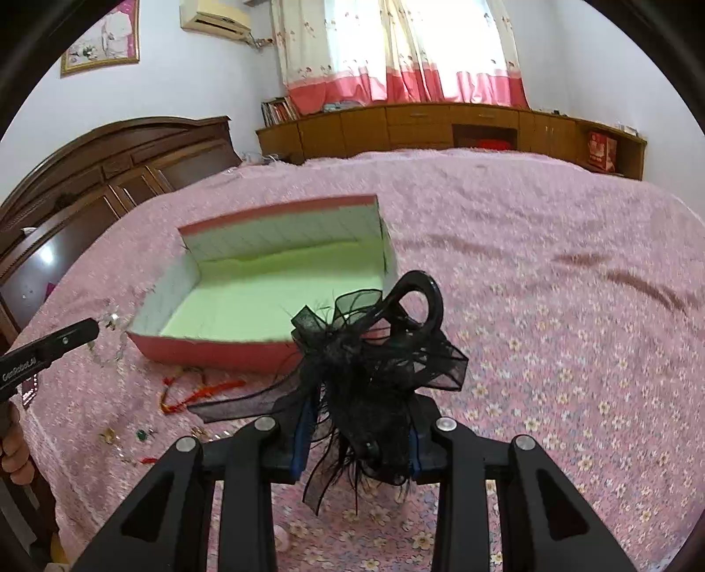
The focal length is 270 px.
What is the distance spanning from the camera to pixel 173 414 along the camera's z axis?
0.623 feet

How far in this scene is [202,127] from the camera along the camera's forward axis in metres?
1.265

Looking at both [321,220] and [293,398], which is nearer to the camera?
[293,398]

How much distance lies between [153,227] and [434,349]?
2.647ft

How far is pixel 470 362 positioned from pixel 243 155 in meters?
2.072

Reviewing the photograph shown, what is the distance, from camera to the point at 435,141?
5.920ft

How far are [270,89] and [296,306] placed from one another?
2.734m

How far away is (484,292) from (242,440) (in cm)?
23.2

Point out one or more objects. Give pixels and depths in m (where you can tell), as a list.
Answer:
- dark wooden headboard (110, 159)
- black lace hair clip (375, 352)
- box (212, 350): 0.196 m

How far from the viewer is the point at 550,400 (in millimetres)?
141

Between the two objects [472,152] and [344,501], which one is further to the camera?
[472,152]

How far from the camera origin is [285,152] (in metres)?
2.036

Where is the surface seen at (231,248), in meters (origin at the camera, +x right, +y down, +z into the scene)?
(-0.161, -0.076, 0.326)

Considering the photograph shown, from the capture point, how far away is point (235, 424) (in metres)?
0.178

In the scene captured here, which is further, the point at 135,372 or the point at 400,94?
the point at 400,94

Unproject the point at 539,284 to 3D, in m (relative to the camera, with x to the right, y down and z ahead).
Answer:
(0.184, -0.022, 0.221)

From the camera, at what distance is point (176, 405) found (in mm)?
193

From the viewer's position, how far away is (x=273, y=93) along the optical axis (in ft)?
6.270
